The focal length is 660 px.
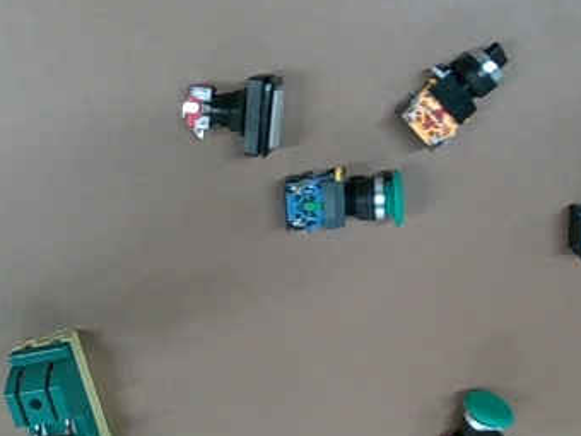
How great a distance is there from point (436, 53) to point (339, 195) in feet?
0.371

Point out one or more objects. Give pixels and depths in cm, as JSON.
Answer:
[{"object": "switch", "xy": [60, 406], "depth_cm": 46.3}]

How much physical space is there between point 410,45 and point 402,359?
0.229 metres

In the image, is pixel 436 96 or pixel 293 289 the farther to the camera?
pixel 293 289

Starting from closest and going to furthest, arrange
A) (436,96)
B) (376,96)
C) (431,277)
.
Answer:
(436,96) < (376,96) < (431,277)

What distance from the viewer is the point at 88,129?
45.2 cm

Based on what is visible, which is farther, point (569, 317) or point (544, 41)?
point (569, 317)

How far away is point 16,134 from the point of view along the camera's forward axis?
455 millimetres

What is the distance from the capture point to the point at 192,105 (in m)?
0.428

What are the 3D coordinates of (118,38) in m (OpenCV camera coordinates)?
(-0.112, -0.117, 0.434)

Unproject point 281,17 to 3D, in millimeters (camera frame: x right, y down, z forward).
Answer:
(-6, -129, 425)

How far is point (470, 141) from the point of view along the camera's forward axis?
444 millimetres

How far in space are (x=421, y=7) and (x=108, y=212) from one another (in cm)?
25.4

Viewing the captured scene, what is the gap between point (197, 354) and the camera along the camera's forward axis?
0.499 metres

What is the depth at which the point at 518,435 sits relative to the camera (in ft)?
1.674

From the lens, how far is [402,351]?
1.616 ft

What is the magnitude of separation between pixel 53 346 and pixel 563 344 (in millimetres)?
372

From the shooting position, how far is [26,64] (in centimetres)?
44.1
